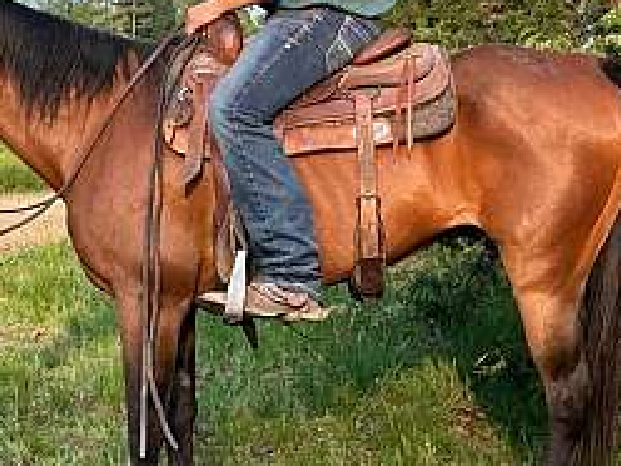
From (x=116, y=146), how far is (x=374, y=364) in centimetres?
218

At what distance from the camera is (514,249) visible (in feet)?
13.5

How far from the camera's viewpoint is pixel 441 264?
21.2 feet

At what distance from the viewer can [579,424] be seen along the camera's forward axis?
4282 millimetres

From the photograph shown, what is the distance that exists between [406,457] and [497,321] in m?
1.23

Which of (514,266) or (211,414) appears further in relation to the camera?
(211,414)

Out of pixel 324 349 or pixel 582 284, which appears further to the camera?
pixel 324 349

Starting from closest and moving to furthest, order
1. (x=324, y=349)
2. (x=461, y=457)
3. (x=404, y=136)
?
(x=404, y=136) → (x=461, y=457) → (x=324, y=349)

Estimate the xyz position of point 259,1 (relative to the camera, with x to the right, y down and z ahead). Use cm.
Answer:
(-17, -75, 394)

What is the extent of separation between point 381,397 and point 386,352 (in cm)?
46

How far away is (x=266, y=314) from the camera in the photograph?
4.11 meters

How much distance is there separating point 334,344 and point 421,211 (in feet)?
8.02

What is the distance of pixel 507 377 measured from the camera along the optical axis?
5606mm

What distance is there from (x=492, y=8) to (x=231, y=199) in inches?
80.4

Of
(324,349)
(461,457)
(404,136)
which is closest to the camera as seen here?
(404,136)

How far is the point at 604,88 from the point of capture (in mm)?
4142

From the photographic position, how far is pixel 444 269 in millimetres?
6385

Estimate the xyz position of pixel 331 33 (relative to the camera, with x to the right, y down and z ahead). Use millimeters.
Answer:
(70, -657, 4027)

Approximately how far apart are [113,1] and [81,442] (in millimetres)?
39476

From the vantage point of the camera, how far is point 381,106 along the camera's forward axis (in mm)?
4029

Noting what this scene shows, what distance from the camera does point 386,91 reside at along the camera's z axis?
13.2 ft

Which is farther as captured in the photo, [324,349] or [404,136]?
[324,349]

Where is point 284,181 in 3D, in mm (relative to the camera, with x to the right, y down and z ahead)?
(-86, -168, 3987)
